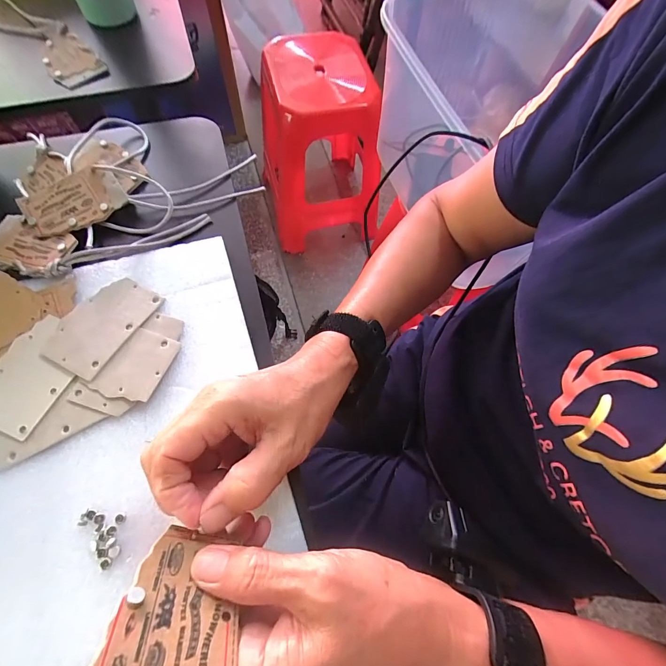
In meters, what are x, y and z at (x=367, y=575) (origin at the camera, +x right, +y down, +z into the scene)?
(0.016, 0.117, 0.164)

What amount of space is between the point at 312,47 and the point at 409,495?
3.648 feet

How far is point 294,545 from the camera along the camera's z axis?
0.22m

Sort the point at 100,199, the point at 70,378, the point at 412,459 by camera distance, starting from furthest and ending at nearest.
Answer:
the point at 412,459 → the point at 100,199 → the point at 70,378

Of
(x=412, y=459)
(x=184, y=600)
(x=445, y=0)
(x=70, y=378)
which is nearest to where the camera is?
(x=184, y=600)

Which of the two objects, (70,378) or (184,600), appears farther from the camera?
(70,378)

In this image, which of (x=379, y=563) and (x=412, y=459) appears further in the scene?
(x=412, y=459)

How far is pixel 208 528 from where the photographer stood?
6.82 inches

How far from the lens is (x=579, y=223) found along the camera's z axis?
7.83 inches

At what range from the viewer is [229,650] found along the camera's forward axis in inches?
5.88

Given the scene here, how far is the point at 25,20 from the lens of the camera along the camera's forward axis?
0.46m

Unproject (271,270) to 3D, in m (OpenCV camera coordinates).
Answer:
(-0.218, -0.221, 1.195)

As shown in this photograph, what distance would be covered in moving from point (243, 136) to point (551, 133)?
1.60 metres

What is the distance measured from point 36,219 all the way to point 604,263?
441 millimetres

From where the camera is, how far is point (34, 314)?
274 millimetres

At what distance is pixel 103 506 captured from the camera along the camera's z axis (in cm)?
22.8

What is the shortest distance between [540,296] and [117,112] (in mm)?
513

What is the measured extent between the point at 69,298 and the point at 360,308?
242 mm

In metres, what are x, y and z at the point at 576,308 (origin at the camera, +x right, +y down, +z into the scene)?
(0.145, -0.014, 0.202)

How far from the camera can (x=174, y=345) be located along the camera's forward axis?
0.885ft

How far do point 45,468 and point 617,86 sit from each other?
0.41m

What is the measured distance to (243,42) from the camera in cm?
145.9
